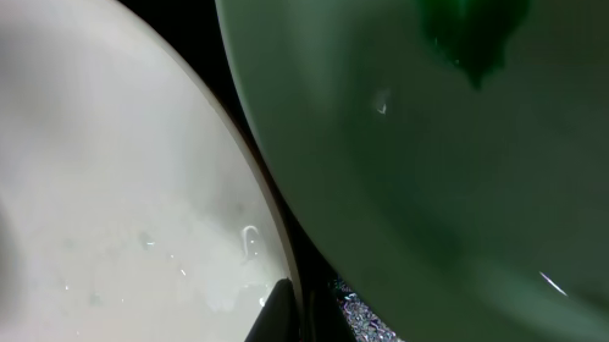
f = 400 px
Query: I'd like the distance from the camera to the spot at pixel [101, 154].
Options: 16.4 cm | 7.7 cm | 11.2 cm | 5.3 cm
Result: 11.2 cm
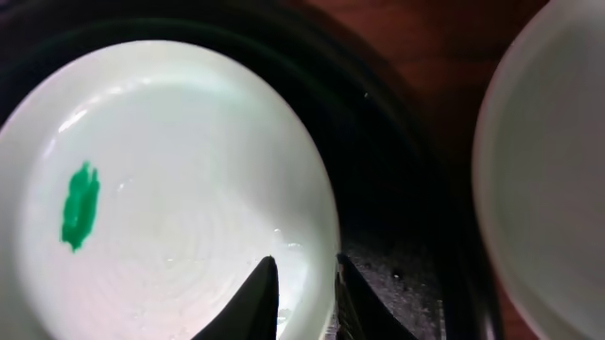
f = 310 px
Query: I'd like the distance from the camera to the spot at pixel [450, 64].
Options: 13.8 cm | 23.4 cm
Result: 13.8 cm
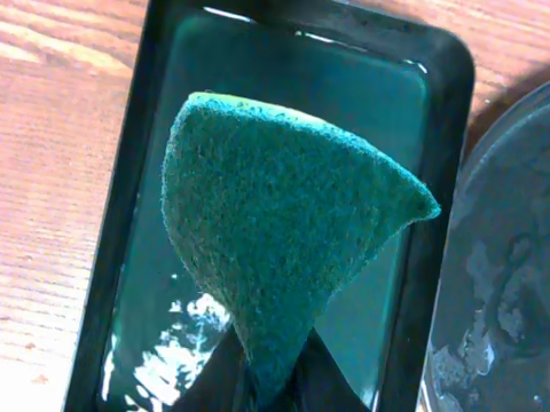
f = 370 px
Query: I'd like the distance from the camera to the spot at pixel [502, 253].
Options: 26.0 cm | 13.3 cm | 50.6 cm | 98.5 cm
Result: 26.0 cm
